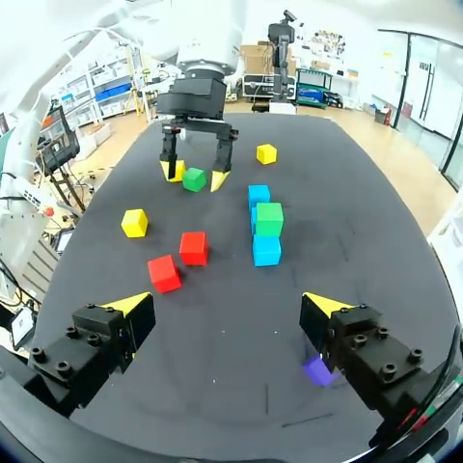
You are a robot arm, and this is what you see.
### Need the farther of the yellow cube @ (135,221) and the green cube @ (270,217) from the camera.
The yellow cube

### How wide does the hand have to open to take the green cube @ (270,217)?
1.2 in

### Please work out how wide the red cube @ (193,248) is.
1.3 in

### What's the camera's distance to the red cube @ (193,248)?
9.4 in

